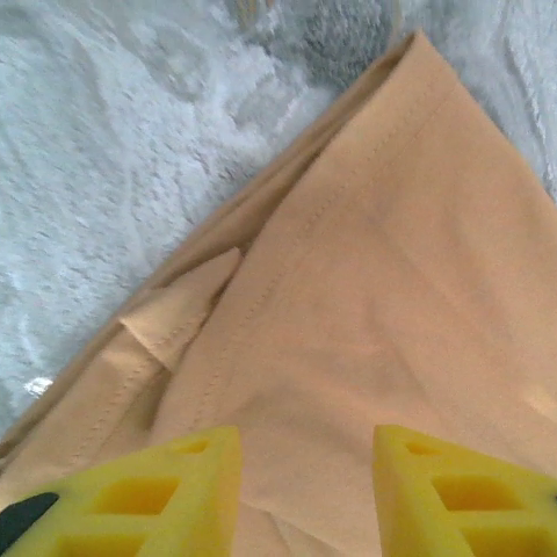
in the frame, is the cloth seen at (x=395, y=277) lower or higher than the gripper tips The cloth seen at (x=395, y=277) is higher in the frame.
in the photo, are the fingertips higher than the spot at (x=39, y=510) Yes.
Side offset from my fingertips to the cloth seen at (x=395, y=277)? Looks like 2.9cm to the right.
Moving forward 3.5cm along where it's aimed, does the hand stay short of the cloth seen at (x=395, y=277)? Yes.
